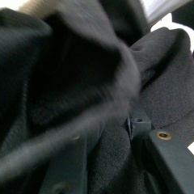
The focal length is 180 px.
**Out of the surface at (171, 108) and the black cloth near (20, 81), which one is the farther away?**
The surface at (171, 108)

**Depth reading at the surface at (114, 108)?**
10.3 centimeters

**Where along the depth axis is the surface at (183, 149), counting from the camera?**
7.2 centimeters

